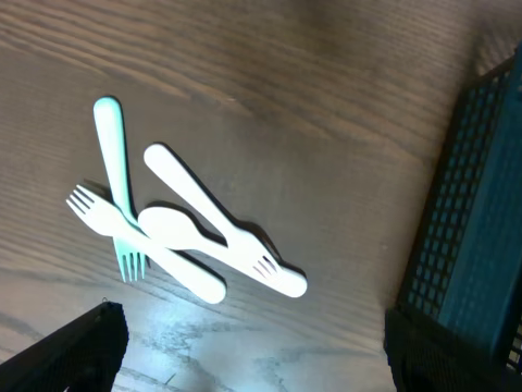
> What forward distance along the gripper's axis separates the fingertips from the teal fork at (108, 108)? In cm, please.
That'd be 23.6 centimeters.
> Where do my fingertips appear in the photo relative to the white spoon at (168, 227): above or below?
The fingertips appear below the white spoon at (168, 227) in the photo.
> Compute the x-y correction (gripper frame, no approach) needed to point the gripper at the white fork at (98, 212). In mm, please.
To center the white fork at (98, 212) on the tool axis, the gripper moves 130 millimeters to the left and 71 millimeters down.
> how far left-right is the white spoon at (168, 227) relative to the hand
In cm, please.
Looks like 7.2 centimeters to the left.
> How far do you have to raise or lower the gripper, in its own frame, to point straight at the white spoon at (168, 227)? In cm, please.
The up/down move of the end effector in its own frame that lines it up with the white spoon at (168, 227) is 8.7 centimeters down.
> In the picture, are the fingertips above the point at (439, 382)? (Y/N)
Y.
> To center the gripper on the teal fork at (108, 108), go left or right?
From what I can see, left.
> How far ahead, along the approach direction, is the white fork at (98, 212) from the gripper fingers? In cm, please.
The white fork at (98, 212): 19.1 centimeters.
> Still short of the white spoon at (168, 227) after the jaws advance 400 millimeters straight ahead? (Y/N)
N
